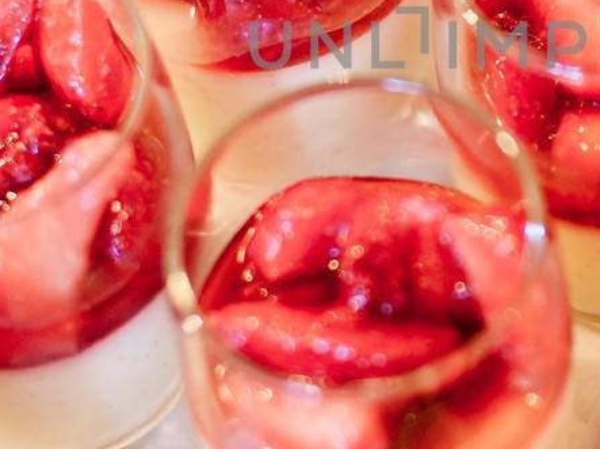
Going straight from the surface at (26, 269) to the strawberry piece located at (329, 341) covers 5.6 cm.
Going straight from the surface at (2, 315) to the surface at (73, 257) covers 1.5 cm.
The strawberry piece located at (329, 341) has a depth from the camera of 54.2 cm.
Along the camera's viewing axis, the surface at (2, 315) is 57.1 cm out.
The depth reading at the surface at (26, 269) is 56.5 cm.
